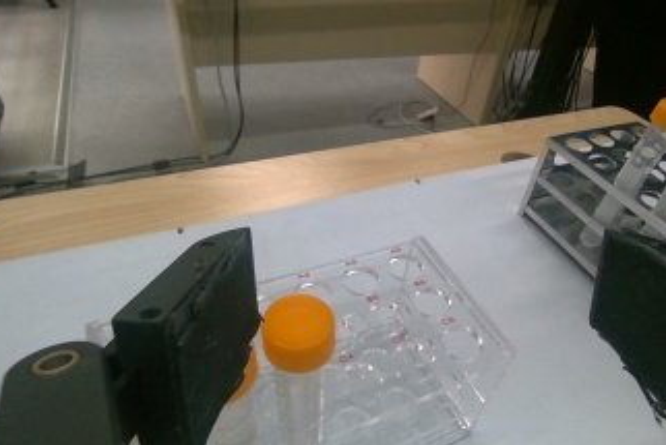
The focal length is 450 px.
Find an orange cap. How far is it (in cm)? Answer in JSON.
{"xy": [300, 321], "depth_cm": 12.6}
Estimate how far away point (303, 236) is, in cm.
33.2
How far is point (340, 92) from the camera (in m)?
2.103
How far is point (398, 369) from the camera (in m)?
0.178
